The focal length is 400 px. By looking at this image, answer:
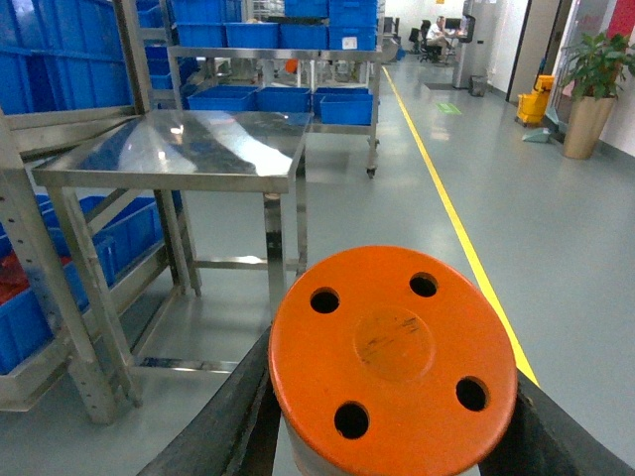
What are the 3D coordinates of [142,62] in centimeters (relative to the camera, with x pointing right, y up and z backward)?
(-57.8, 57.9, -124.5)

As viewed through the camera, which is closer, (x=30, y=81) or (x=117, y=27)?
(x=30, y=81)

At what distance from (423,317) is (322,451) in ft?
0.091

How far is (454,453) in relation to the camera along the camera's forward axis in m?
0.061

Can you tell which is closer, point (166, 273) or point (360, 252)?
point (360, 252)

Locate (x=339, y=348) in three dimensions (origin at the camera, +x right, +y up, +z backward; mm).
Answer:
(2, -18, -69)

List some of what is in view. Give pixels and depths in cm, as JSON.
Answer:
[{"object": "orange cap", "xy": [392, 347], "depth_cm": 6.9}]

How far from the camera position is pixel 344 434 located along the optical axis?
6.5 centimetres

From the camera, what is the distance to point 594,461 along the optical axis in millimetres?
62

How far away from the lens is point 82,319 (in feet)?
3.318

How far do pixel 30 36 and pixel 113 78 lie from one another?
275mm

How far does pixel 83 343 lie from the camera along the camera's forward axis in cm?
101.4

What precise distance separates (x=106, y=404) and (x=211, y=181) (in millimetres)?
757

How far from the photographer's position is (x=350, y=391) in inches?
2.60

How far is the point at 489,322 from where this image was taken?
7.1 centimetres

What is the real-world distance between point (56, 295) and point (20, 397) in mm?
237

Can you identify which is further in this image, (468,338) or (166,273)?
(166,273)

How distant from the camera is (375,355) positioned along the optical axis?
0.068 metres
